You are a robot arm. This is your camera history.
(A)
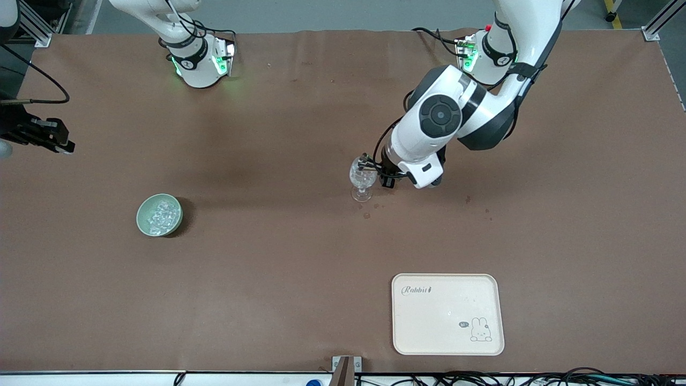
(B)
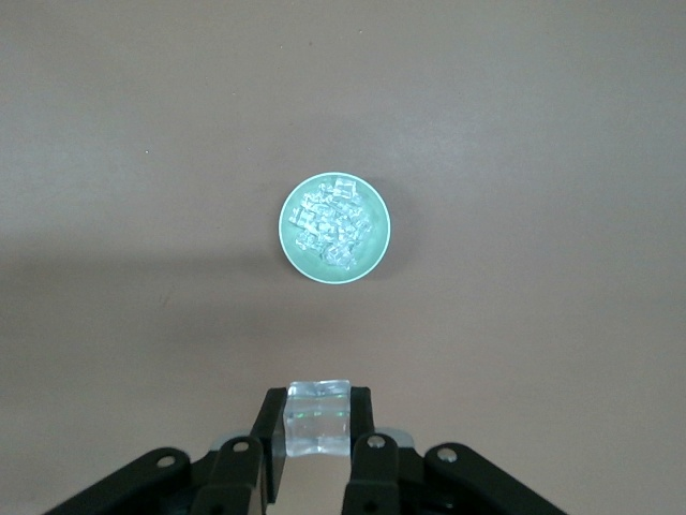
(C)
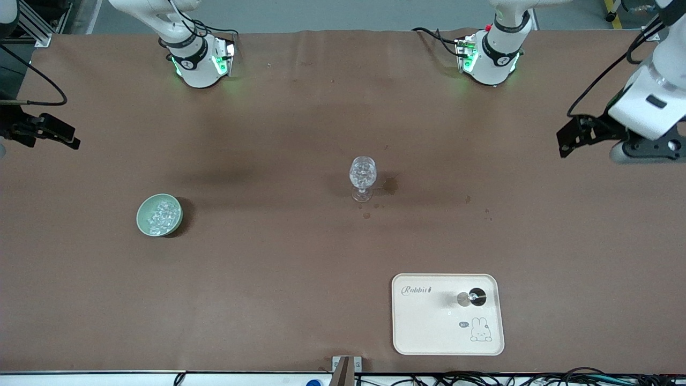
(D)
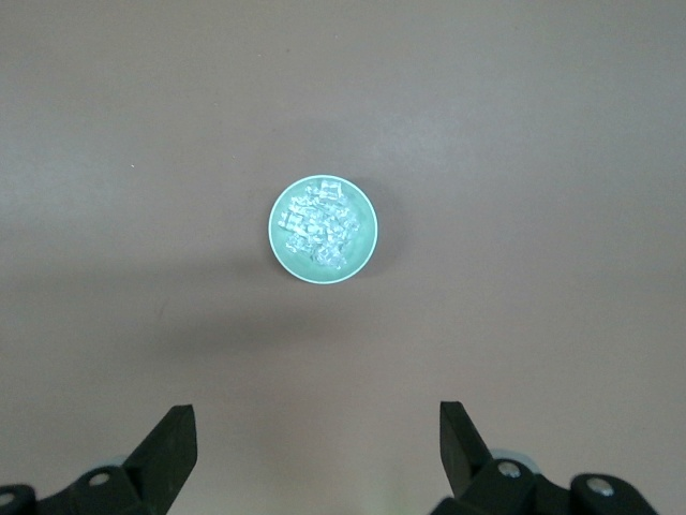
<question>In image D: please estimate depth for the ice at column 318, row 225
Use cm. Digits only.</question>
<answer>54.3</answer>
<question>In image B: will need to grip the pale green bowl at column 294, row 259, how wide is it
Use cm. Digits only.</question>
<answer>13.7</answer>
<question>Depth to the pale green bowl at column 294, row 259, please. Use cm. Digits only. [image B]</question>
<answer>52.0</answer>
